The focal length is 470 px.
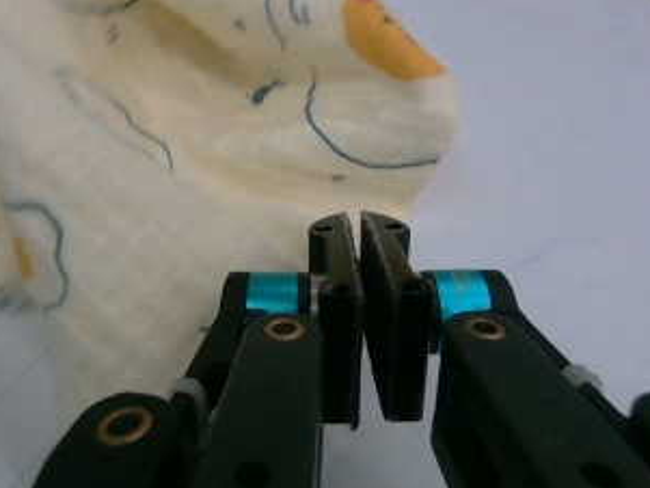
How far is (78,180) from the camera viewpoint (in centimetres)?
10.6

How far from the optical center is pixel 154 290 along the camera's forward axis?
9.9cm

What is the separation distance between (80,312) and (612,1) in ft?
0.875

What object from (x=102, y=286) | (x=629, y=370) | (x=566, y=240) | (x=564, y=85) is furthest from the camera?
(x=564, y=85)

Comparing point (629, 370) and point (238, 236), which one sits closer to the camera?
point (238, 236)

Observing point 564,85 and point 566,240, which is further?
point 564,85

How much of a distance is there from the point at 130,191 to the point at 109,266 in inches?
0.79

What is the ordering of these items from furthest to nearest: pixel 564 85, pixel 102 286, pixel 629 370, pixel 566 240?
pixel 564 85 > pixel 566 240 > pixel 629 370 > pixel 102 286

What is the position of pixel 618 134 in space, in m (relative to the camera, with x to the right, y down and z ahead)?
(0.110, -0.041, 0.179)

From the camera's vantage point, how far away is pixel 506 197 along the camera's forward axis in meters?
0.158

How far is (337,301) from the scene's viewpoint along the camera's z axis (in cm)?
7.7

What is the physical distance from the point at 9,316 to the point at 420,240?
11.1 cm

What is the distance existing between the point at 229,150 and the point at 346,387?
80 mm

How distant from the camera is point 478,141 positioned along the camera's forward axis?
0.563 feet

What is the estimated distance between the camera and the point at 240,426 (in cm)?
5.1

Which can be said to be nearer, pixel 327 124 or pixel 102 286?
pixel 102 286

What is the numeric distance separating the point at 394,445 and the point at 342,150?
0.251 ft

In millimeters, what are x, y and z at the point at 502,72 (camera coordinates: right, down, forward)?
(72, -70, 194)

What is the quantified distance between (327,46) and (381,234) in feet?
0.224

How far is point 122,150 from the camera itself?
116mm

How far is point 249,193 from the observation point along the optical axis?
128 mm

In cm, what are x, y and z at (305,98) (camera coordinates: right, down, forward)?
(-0.6, -4.3, 13.8)

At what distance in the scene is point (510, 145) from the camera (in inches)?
6.76
